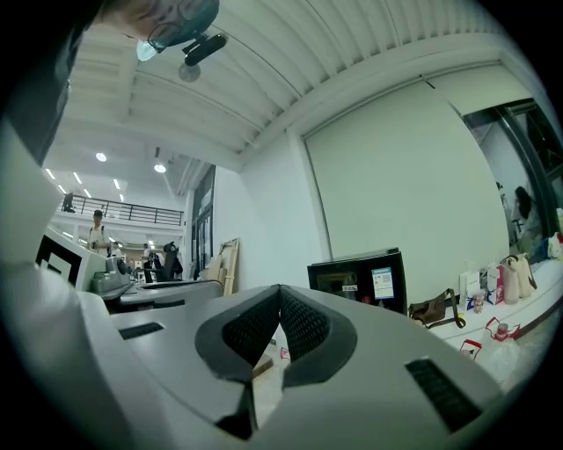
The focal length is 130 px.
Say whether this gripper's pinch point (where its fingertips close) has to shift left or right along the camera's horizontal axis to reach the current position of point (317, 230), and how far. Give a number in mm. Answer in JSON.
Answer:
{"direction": "right", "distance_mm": 321}

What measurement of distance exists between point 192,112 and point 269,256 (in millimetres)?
2120

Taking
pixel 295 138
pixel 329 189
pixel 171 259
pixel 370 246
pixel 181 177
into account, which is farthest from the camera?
pixel 181 177

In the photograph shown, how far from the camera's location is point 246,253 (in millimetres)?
1792

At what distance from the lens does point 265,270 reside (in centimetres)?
152.7

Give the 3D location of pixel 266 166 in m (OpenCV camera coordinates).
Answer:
(-0.221, -0.788, 1.766)

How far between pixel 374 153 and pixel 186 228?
20.685 ft

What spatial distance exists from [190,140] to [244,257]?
1887mm

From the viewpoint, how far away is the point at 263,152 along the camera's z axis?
6.093ft

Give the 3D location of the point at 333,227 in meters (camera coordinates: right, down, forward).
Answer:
(0.503, 0.043, 1.234)

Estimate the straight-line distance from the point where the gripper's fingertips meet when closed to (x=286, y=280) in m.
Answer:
1.333

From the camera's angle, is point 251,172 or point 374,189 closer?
point 374,189

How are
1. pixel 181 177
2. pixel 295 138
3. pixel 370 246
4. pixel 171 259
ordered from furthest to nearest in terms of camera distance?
pixel 181 177, pixel 171 259, pixel 295 138, pixel 370 246

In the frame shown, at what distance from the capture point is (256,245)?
66.27 inches

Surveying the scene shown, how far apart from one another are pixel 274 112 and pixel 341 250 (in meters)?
1.932

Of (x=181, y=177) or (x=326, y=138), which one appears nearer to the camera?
(x=326, y=138)

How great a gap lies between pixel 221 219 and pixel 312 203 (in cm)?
191.3

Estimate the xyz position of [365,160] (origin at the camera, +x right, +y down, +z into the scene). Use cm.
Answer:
(79.9, -59.7, 107.7)

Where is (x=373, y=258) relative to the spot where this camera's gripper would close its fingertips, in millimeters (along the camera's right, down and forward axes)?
(341, 79, 313)

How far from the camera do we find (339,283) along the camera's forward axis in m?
0.492

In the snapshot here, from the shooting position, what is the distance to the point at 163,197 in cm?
491.7

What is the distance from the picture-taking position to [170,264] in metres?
1.659

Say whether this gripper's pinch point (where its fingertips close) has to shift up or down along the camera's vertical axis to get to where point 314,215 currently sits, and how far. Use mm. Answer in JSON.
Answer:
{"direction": "up", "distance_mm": 117}

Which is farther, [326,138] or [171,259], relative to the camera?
[171,259]

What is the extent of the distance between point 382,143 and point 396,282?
127.0cm

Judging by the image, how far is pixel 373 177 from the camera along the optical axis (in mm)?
1025

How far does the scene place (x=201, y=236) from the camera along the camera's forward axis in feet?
13.218
